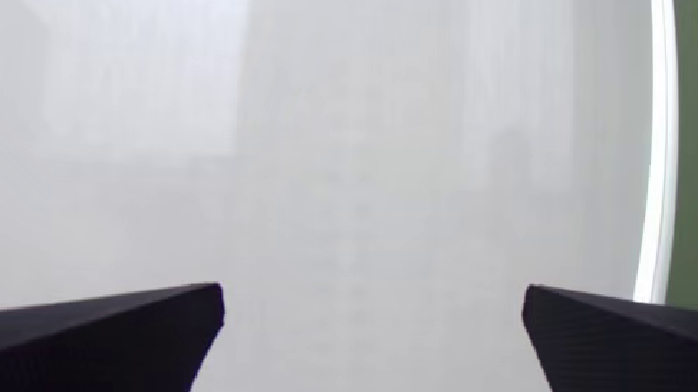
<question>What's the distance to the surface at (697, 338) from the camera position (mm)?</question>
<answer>Around 50 millimetres.</answer>
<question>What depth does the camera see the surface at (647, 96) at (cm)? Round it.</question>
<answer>It's roughly 56 centimetres from the lens.</answer>
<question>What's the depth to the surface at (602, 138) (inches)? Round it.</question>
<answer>I'd estimate 21 inches.</answer>
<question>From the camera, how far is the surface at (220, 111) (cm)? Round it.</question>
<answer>I'd estimate 47 centimetres.</answer>
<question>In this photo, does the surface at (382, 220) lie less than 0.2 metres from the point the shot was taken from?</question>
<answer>no</answer>
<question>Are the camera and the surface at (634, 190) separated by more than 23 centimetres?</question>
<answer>yes</answer>
